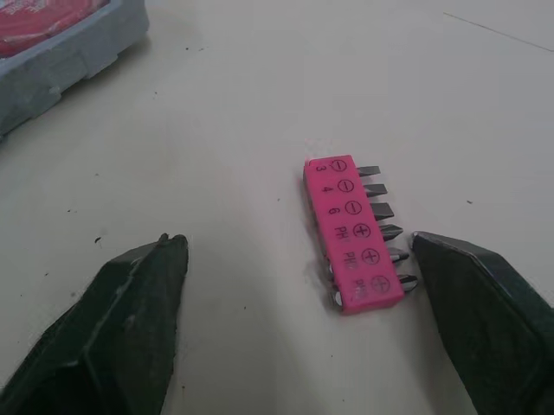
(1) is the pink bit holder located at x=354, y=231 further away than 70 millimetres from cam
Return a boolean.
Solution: True
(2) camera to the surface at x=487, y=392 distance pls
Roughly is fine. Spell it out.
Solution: Sixty-six millimetres.
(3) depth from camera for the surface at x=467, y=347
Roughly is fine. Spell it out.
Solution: Seventy-one millimetres.
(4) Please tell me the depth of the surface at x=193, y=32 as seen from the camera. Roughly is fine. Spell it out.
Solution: One hundred fifty-four millimetres.
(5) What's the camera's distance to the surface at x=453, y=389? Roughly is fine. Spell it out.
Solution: Eighty-two millimetres.
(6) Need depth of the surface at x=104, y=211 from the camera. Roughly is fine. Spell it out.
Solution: One hundred seven millimetres.
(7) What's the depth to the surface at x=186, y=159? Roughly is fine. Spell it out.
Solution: One hundred eighteen millimetres.
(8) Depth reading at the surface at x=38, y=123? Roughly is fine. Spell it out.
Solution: One hundred twenty-six millimetres.
